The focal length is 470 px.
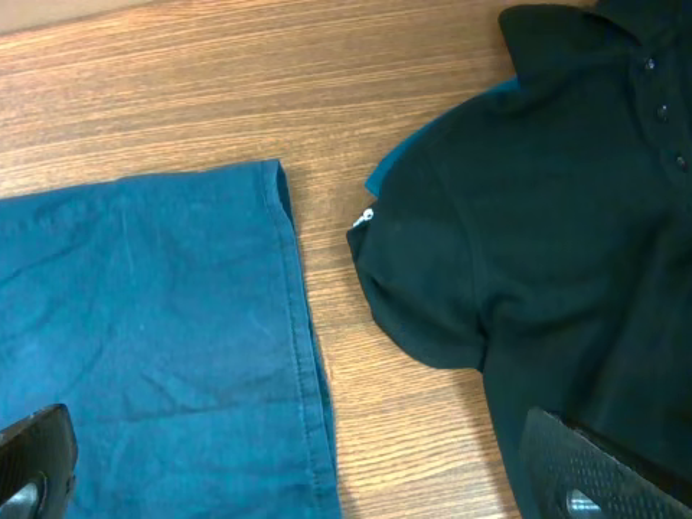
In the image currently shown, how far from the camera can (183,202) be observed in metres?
0.322

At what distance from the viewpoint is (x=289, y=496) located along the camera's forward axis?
28.5 centimetres

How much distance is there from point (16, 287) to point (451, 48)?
1.190 ft

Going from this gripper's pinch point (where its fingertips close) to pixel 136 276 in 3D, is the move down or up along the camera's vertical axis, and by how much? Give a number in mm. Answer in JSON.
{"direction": "up", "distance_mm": 23}

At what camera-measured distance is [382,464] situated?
11.71 inches

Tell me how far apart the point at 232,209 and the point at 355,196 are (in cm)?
8.7

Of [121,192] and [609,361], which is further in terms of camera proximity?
[121,192]

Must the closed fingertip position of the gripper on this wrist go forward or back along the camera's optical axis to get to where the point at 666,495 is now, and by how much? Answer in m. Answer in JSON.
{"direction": "back", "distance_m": 0.030}

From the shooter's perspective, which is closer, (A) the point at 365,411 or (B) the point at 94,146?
(A) the point at 365,411

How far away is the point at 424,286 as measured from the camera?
304 millimetres

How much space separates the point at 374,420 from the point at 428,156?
0.179 m

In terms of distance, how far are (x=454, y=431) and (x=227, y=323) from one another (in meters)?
0.163

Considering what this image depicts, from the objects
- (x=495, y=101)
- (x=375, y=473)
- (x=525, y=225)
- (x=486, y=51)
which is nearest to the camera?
(x=375, y=473)

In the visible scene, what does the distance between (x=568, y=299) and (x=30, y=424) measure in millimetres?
303

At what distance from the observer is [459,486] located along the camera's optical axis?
29.9 centimetres

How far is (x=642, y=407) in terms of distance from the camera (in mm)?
293

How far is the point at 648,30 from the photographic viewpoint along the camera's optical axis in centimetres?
33.4

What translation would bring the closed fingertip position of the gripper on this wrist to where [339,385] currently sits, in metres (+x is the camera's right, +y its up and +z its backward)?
(0.003, -0.048, -0.212)

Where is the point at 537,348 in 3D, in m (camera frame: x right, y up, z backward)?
(0.117, -0.055, -0.297)

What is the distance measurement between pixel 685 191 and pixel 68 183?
0.425 meters

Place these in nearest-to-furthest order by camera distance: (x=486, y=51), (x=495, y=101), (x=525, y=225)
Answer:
(x=525, y=225)
(x=495, y=101)
(x=486, y=51)

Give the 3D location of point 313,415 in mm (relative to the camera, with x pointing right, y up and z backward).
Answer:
(-21, -100, -299)

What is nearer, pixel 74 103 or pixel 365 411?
pixel 365 411

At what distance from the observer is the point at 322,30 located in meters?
0.363

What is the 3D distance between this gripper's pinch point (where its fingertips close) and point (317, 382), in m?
0.215

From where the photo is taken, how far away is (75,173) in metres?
0.323

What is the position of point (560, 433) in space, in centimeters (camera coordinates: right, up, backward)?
(3.8, -3.1, -8.6)
